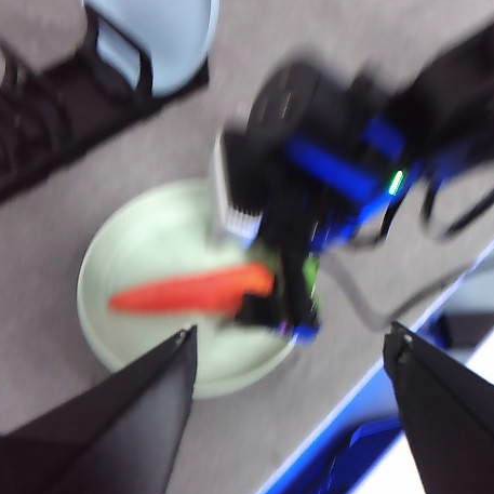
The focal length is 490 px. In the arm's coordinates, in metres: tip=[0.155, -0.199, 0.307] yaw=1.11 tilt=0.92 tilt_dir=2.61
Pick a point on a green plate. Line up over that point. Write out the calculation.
Green plate: pixel (154, 239)
Spot straight below the gripper: (259, 487)
Offset right in the image ≈ -0.105 m
Offset up in the image ≈ 0.206 m
Image right, in the arm's axes = (cos(yaw), sin(yaw)) = (cos(1.11), sin(1.11)) = (0.445, 0.896)
Image up, in the arm's axes = (-sin(yaw), cos(yaw)) = (-0.896, 0.445)
Move = offset right × image right + offset up × image up = -0.105 × (0.445, 0.896) + 0.206 × (-0.896, 0.445) = (-0.231, -0.002) m
Goal = tip + move = (0.155, -0.199) + (-0.231, -0.002) = (-0.076, -0.201) m
Distance to move = √((-0.231)² + (-0.002)²) = 0.231 m
Already lined up (within 0.02 m)? 0.231 ≥ 0.02, so no
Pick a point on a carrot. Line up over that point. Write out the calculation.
Carrot: pixel (216, 291)
Spot straight below the gripper: (259, 487)
Offset right in the image ≈ -0.042 m
Offset up in the image ≈ 0.145 m
Image right, in the arm's axes = (cos(yaw), sin(yaw)) = (cos(1.11), sin(1.11)) = (0.445, 0.896)
Image up, in the arm's axes = (-sin(yaw), cos(yaw)) = (-0.896, 0.445)
Move = offset right × image right + offset up × image up = -0.042 × (0.445, 0.896) + 0.145 × (-0.896, 0.445) = (-0.149, 0.027) m
Goal = tip + move = (0.155, -0.199) + (-0.149, 0.027) = (0.006, -0.172) m
Distance to move = √((-0.149)² + 0.027²) = 0.151 m
Already lined up (within 0.02 m)? 0.151 ≥ 0.02, so no
